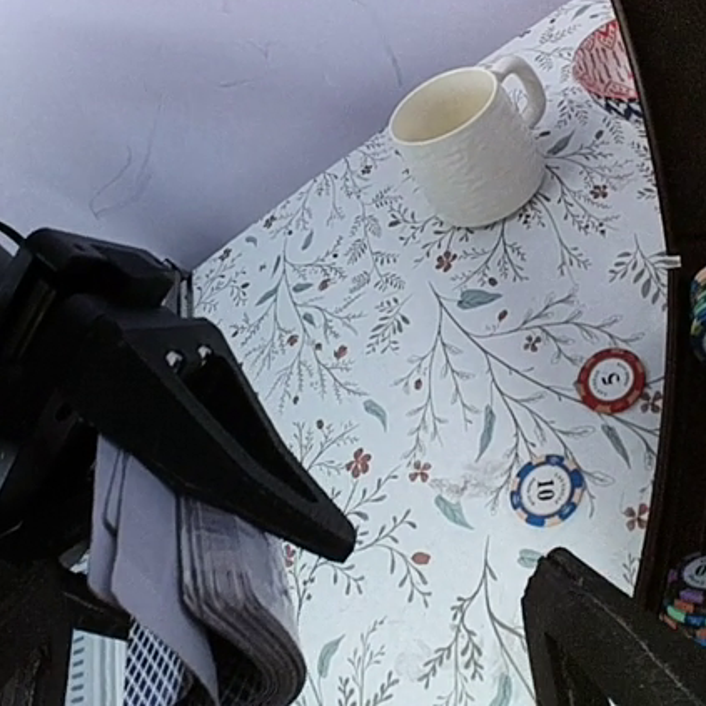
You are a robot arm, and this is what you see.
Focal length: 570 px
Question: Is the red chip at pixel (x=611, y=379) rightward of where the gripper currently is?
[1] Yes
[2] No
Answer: [1]

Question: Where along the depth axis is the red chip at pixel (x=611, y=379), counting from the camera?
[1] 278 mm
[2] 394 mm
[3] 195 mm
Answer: [1]

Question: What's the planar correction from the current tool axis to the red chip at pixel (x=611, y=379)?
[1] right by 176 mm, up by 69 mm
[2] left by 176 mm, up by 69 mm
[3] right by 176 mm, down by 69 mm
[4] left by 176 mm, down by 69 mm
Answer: [3]

